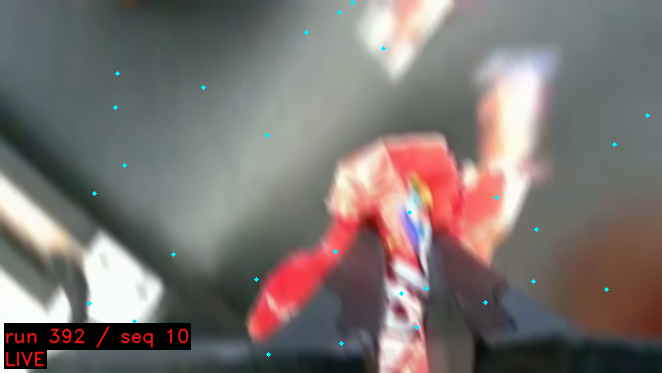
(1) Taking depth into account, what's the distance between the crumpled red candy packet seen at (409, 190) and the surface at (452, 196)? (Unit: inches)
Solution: 0.5 inches
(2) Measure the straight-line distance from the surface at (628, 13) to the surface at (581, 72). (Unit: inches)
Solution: 1.5 inches
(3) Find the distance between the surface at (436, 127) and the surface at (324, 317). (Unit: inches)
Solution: 8.1 inches
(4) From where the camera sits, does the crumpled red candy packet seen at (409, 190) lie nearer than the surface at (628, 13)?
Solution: yes
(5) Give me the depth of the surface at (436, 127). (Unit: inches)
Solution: 10.0 inches
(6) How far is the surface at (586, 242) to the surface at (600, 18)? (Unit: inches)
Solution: 4.9 inches
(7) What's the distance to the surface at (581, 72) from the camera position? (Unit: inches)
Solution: 9.4 inches
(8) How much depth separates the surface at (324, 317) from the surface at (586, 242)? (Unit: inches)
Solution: 7.4 inches
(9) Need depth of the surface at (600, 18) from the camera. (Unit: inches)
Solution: 9.1 inches
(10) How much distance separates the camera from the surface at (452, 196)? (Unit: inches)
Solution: 4.2 inches
